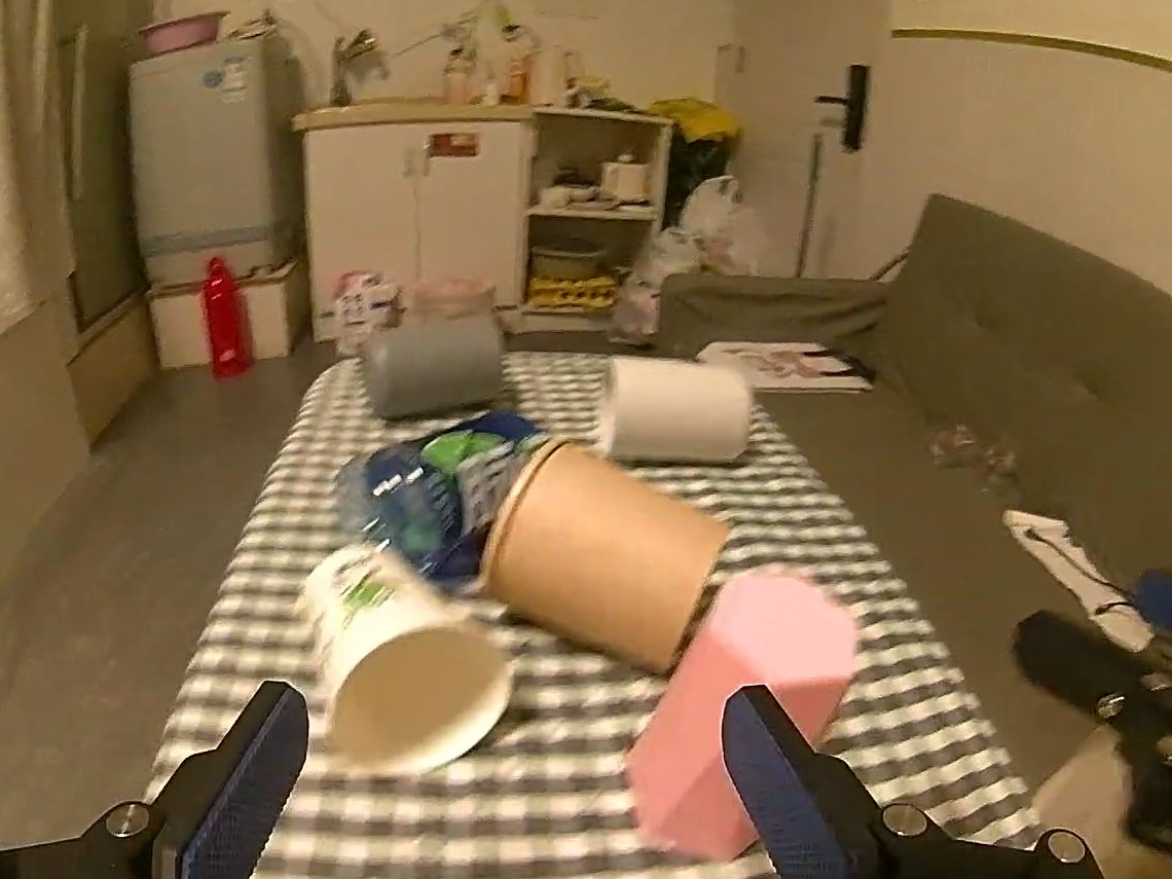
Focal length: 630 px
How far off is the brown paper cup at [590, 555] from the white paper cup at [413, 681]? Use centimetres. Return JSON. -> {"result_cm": 8.6}
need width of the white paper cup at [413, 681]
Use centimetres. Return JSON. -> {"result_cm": 6.2}
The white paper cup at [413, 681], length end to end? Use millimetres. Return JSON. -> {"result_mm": 90}
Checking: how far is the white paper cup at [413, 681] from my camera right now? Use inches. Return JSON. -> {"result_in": 8.7}
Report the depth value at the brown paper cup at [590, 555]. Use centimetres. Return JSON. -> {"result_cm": 25.3}
